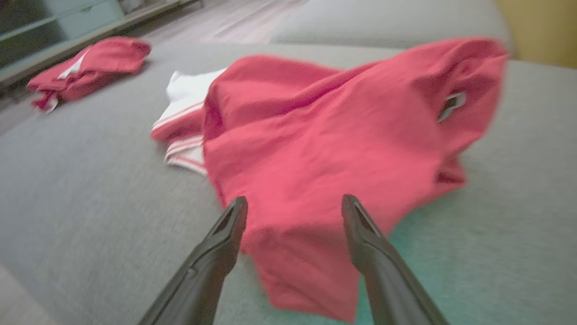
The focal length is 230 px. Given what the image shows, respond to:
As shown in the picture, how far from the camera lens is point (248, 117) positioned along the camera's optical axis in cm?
17.8

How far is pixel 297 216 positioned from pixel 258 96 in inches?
4.06

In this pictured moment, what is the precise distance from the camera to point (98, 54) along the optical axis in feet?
1.278

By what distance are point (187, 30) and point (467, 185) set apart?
2.400 m

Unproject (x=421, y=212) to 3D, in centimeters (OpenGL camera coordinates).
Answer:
(9.1, -3.4, -15.5)

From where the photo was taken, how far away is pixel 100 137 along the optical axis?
282 mm

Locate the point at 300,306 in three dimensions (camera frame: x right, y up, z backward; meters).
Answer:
(0.007, -0.082, -0.125)

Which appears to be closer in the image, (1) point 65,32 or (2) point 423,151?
(2) point 423,151

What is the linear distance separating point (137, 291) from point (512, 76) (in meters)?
0.429

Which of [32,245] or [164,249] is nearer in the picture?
[164,249]

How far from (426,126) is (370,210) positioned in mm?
60

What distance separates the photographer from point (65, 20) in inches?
62.09

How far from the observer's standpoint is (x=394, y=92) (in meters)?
0.135

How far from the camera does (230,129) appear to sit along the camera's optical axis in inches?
7.04

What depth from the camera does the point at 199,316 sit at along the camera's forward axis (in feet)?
0.194

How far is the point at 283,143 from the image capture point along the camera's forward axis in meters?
0.167

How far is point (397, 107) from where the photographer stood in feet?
0.441

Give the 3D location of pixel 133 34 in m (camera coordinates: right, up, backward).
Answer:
(-1.415, 1.170, -2.203)

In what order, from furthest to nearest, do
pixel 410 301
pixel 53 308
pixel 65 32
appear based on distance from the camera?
pixel 65 32, pixel 53 308, pixel 410 301

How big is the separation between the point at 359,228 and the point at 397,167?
58 millimetres

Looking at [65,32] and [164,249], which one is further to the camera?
[65,32]

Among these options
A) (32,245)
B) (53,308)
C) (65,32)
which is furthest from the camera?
(65,32)

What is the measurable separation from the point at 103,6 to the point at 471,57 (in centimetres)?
246.4
